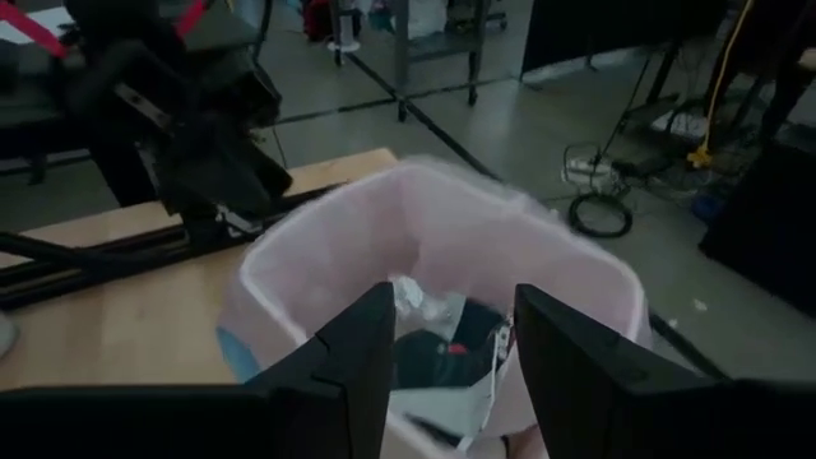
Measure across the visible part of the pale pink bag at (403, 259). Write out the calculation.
Real size ≈ 23.4 cm
Edges: (239, 268), (600, 249)
Size in pixels = sqrt((600 - 239)^2 + (268 - 249)^2) = 361 px
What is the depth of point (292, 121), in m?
2.821
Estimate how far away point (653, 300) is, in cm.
178.3
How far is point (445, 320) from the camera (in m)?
0.309
